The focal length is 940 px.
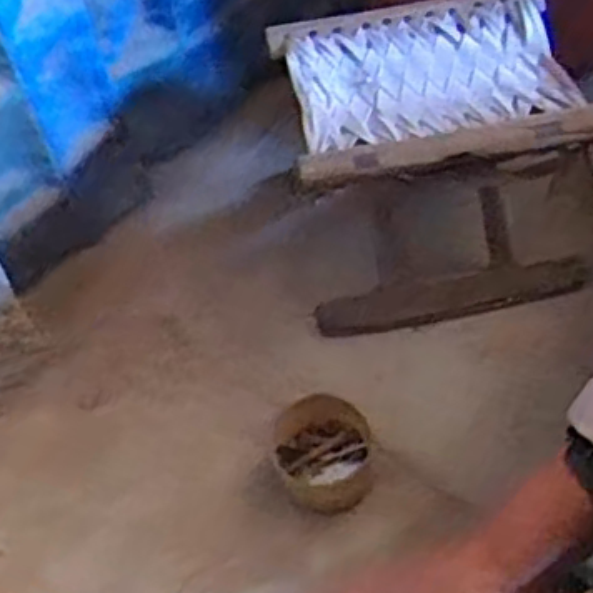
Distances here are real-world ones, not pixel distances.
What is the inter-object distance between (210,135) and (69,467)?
37.8 cm

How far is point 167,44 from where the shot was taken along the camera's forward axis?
940 millimetres

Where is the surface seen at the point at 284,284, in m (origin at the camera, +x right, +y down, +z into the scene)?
(-0.012, -0.013, 0.948)

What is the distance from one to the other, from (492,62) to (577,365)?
11.16 inches

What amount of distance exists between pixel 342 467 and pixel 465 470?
0.390 feet

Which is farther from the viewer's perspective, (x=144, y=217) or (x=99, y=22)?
(x=144, y=217)

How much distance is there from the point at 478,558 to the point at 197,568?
16.48 inches

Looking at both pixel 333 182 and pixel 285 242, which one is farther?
pixel 285 242

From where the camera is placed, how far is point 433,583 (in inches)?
18.36

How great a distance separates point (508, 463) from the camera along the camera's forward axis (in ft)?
2.748

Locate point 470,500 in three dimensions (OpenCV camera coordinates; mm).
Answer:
(152, 178, 823)

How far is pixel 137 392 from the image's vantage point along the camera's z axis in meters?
0.915

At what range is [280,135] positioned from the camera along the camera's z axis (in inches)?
41.84

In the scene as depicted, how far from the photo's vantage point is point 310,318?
3.064ft

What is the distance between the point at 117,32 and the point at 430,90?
31.1 cm

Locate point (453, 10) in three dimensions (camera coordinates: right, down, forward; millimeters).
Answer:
(147, -267, 855)

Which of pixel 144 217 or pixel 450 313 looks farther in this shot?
pixel 144 217

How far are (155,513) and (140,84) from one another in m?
0.420

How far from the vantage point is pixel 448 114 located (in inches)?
30.80

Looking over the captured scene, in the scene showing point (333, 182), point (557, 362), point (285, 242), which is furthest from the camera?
point (285, 242)

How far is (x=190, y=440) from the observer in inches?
35.53

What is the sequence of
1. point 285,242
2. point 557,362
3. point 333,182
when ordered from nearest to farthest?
1. point 333,182
2. point 557,362
3. point 285,242

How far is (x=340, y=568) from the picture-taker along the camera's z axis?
2.650 ft
